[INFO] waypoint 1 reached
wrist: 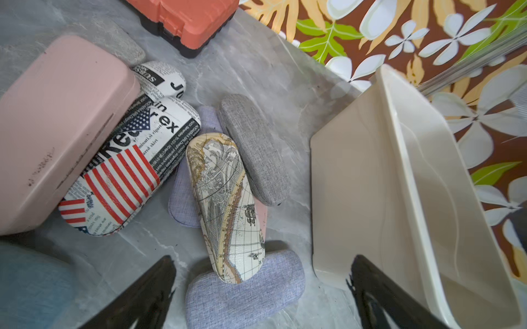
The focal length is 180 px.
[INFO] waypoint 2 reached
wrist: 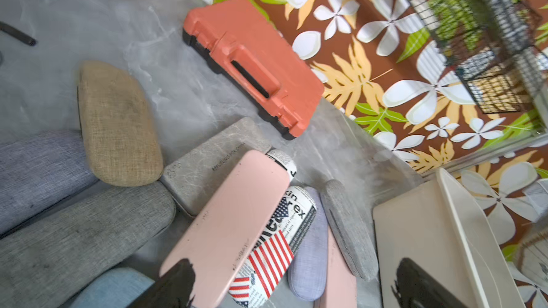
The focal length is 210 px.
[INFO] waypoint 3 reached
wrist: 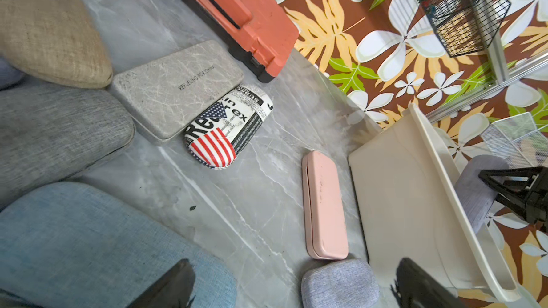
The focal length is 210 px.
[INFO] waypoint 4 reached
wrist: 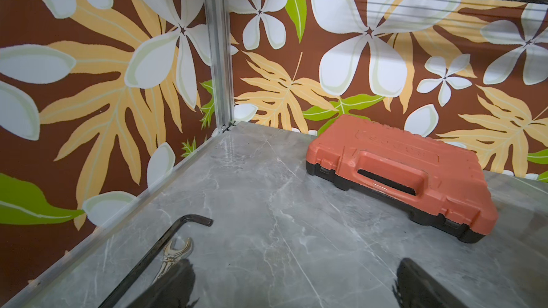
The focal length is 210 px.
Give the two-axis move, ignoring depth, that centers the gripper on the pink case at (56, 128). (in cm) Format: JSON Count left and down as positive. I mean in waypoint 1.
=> {"left_cm": 16.9, "down_cm": -4.3}
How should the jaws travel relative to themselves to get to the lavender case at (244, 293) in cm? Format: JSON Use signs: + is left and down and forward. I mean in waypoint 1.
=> {"left_cm": 2.0, "down_cm": 13.5, "forward_cm": 6.4}
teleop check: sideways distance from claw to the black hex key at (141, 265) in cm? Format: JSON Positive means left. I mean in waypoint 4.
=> {"left_cm": 16.1}
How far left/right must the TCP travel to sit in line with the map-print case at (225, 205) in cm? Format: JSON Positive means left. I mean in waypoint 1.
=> {"left_cm": 3.9}
